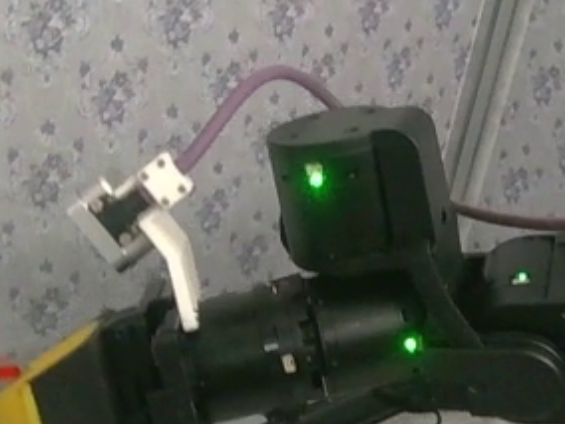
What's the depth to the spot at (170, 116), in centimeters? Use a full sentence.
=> The estimated depth of the spot at (170, 116) from the camera is 69.7 centimeters.
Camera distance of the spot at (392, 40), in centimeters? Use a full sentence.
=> The range from the camera to the spot at (392, 40) is 83.9 centimeters.
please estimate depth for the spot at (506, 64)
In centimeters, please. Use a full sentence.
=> The spot at (506, 64) is at a depth of 93.0 centimeters.
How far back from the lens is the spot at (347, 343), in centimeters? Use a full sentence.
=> Looking through the camera, the spot at (347, 343) is about 33.8 centimeters away.
